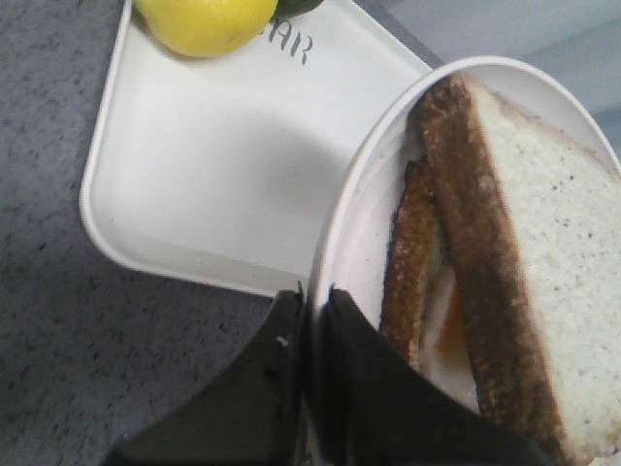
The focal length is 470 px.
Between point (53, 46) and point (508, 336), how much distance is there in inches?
9.57

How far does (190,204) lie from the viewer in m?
0.269

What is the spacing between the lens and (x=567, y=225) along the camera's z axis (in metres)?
0.161

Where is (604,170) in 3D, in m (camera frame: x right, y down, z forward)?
(0.115, -0.016, 0.188)

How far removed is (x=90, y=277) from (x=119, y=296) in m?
0.016

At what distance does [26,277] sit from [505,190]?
0.627 feet

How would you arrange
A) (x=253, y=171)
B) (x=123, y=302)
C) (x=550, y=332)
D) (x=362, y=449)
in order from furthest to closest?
(x=253, y=171), (x=123, y=302), (x=550, y=332), (x=362, y=449)

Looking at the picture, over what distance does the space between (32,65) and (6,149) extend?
1.82 inches

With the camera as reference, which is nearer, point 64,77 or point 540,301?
point 540,301

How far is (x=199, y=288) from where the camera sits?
259 mm

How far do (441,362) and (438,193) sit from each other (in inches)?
2.17

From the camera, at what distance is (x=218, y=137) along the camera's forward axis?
29.7cm

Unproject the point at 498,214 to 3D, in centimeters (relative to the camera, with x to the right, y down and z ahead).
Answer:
(5.7, 0.1, 14.5)

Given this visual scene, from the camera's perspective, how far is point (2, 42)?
22.3 cm

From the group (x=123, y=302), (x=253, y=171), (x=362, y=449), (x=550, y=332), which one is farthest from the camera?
(x=253, y=171)

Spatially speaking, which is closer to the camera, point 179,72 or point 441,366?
point 441,366

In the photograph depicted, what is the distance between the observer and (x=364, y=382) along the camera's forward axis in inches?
3.02

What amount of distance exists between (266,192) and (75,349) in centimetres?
14.8

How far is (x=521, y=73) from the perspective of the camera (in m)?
0.180

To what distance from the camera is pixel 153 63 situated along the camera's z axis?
27.6cm

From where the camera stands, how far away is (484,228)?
5.74 inches

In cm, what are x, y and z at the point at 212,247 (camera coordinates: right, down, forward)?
(-5.6, 2.0, 27.2)

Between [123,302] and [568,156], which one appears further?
[123,302]
